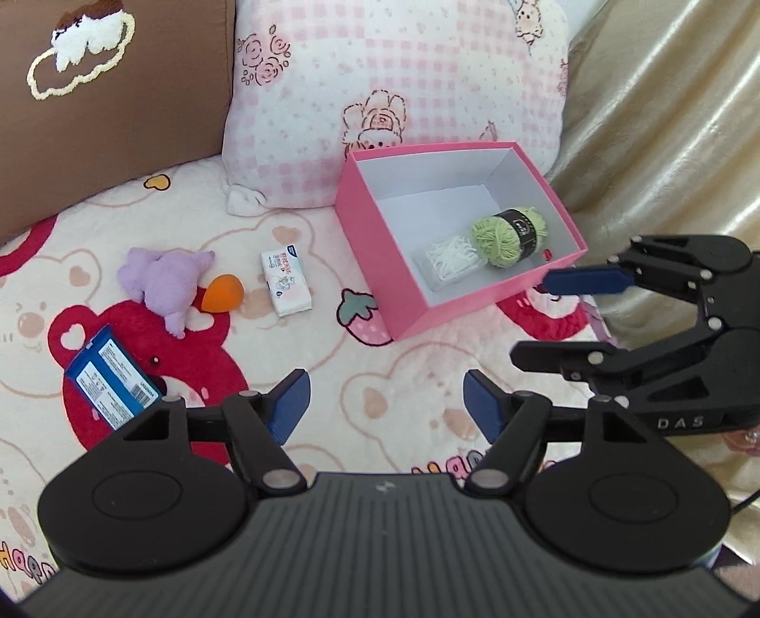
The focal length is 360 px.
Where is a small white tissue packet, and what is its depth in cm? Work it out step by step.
Pixel: (286, 284)
Edge pixels: (267, 286), (304, 276)
Apparent span = √((304 - 267)² + (286 - 276)²) = 38 px
Actual span ≈ 4.5 cm
Depth = focal length × actual span / apparent span = 360 × 4.5 / 38 = 42.6 cm
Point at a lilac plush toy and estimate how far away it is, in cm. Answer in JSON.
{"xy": [166, 281], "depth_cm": 33.5}
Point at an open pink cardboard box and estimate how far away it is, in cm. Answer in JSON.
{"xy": [366, 247], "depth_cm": 41.7}
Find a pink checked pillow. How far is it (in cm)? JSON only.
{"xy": [380, 72], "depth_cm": 40.3}
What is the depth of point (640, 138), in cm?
62.3
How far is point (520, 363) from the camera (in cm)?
16.9
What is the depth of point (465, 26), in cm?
40.5
